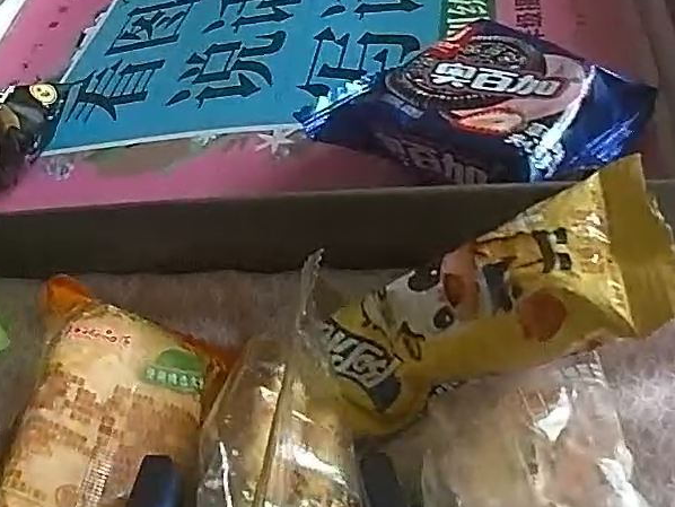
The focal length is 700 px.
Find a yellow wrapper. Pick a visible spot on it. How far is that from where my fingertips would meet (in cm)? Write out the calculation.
Where the fingertips would meet: pixel (275, 487), depth: about 12.9 cm
Yellow wrapper: pixel (581, 268), depth: about 11.0 cm
Ahead = object depth - fingertip depth = 11.0 - 12.9 = -1.9 cm
Right of the fingertips: about 5.2 cm
Down from the fingertips: about -4.1 cm
Distance = sqrt(ahead^2 + right^2 + down^2) = sqrt((-1.9)^2 + 5.2^2 + (-4.1)^2) = 6.9 cm
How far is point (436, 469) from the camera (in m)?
0.116
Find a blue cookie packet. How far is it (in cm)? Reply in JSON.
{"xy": [493, 105], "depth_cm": 15.3}
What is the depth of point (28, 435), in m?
0.132
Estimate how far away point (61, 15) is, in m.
0.321
